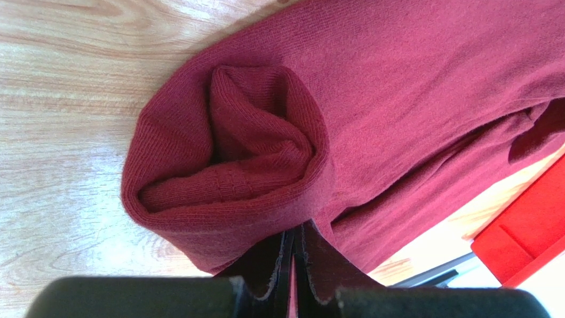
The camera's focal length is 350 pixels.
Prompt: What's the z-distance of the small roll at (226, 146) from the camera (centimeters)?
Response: about 11 centimeters

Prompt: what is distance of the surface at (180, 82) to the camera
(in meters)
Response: about 0.09 meters

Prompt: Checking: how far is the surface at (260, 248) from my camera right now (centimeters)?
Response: about 10 centimeters

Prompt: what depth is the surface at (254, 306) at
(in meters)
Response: about 0.04 meters

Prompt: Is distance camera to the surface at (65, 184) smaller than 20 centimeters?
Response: yes

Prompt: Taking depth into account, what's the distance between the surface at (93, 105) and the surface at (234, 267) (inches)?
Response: about 2 inches

